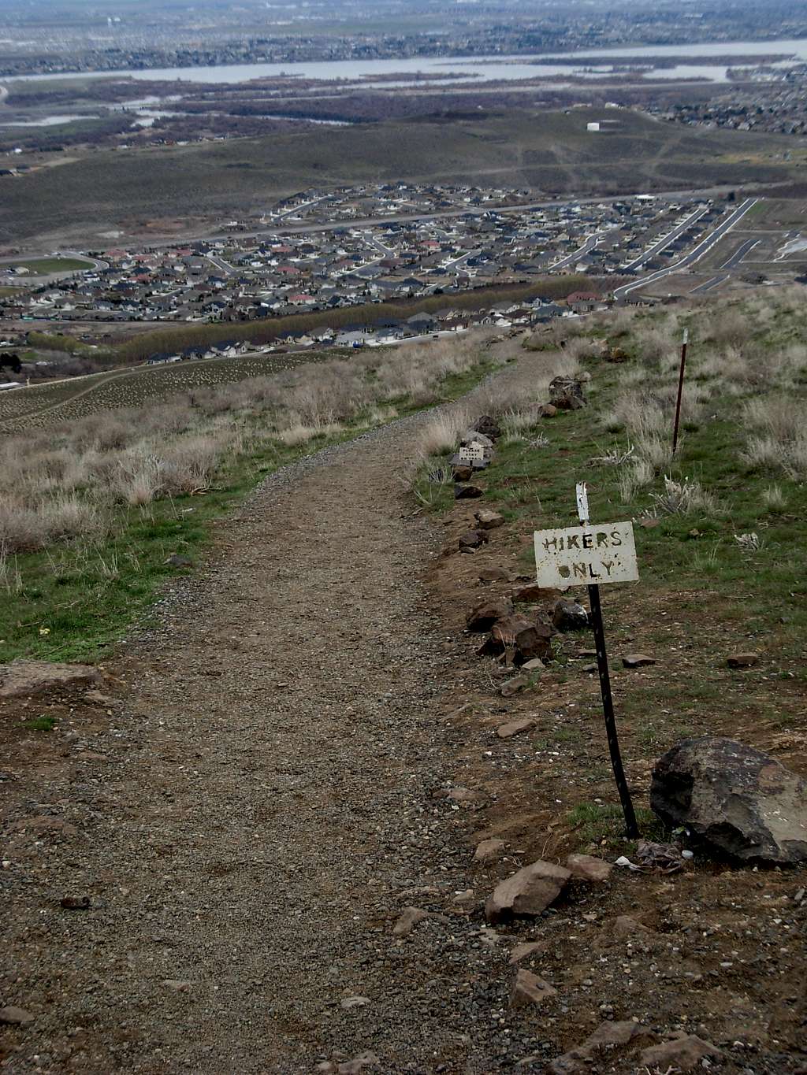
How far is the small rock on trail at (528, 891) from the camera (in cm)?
478.1
